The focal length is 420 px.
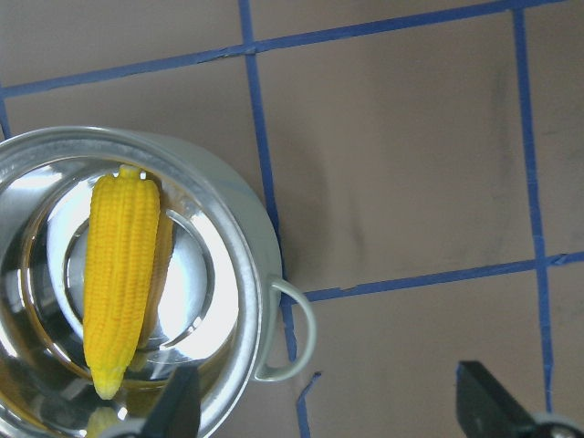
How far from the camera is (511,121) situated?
386 millimetres

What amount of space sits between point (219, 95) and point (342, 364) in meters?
0.28

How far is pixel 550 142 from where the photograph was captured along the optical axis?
0.39 metres

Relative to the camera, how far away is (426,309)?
409 mm

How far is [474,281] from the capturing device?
1.326ft

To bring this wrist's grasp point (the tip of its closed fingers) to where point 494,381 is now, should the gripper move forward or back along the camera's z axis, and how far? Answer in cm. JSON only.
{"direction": "back", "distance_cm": 3.3}

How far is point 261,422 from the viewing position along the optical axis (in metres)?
0.43

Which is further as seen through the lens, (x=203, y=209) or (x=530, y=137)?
(x=530, y=137)

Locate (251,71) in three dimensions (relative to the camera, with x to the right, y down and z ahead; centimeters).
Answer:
(-3.8, -13.7, 39.0)

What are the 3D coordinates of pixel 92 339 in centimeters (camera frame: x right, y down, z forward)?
(-15.7, 9.4, 33.2)

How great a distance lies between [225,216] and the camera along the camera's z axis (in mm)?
271

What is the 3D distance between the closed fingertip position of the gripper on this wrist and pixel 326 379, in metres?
0.28

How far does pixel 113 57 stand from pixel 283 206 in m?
0.21

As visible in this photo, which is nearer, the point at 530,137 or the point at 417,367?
the point at 530,137

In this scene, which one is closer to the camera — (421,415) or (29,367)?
(29,367)

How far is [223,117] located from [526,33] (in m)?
0.28

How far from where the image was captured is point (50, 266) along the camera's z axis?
37.5cm

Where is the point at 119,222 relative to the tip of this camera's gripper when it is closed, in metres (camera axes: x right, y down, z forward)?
(-0.143, -0.057, 0.158)

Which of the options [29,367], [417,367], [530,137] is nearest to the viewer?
[29,367]

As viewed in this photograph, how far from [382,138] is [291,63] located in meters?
0.11

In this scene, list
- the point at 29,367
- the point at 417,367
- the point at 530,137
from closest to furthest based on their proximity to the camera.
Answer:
the point at 29,367, the point at 530,137, the point at 417,367

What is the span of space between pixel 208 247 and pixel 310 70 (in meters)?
0.19

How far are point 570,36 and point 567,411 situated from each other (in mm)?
356

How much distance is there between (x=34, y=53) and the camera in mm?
393

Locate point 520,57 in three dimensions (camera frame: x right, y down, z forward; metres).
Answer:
(0.204, -0.147, 0.379)

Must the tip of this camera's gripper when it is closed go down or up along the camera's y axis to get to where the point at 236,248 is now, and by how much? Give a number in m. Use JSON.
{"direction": "up", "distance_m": 0.040}

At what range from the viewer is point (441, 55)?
38.1 cm
